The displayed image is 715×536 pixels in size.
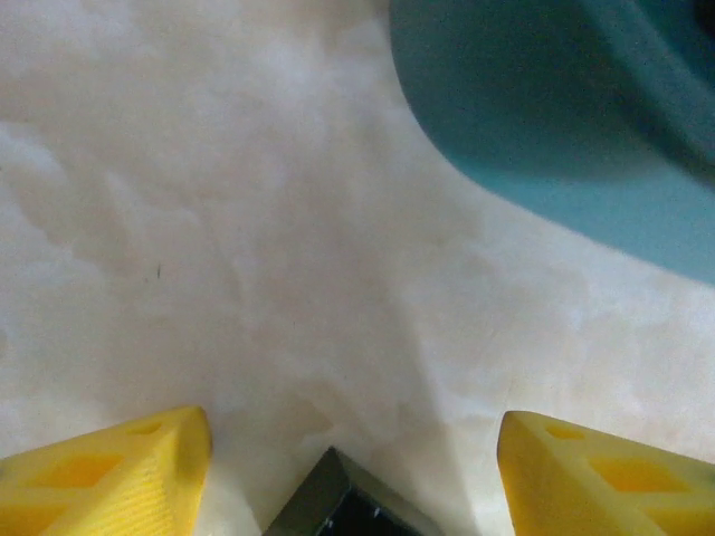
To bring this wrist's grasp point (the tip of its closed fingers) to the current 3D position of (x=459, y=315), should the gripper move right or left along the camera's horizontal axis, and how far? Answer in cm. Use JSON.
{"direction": "right", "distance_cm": 2.6}

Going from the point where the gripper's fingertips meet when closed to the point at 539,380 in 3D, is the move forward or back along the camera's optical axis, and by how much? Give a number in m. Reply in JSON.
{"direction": "forward", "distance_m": 0.020}

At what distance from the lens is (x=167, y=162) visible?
9.4 centimetres

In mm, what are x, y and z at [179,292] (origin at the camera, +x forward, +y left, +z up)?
(95, 37, -4)

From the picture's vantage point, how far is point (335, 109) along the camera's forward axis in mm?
103

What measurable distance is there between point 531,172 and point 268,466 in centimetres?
8.2

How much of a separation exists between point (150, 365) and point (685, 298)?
5.64 inches

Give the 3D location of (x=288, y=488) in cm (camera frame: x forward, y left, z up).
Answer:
(9.9, 1.4, -4.9)

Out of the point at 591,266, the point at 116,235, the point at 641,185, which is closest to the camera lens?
the point at 641,185

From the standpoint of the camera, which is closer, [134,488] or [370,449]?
[134,488]

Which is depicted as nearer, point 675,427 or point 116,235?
point 116,235

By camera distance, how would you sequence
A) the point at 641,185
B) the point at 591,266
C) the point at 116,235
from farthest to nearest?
the point at 591,266 > the point at 116,235 > the point at 641,185

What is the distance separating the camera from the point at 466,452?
10.9 centimetres

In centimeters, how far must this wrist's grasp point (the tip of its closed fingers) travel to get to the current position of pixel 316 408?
1.2

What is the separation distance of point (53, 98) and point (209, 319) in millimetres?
56

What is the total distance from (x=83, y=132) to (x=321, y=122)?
5.0 centimetres

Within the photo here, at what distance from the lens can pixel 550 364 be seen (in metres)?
0.12

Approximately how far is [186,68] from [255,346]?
0.206ft

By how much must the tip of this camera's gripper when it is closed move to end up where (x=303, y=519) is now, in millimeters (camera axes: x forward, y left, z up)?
(-8, 10, -14)

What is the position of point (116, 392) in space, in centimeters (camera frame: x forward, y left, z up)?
(9.2, 4.9, -2.5)

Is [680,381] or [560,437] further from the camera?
[680,381]

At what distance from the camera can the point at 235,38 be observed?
3.84 inches

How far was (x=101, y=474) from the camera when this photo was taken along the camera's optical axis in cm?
7.1

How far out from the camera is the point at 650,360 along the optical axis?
0.12m

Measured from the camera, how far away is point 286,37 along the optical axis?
10.0 centimetres

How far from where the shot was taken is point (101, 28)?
91mm

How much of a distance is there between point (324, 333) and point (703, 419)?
11.5 cm
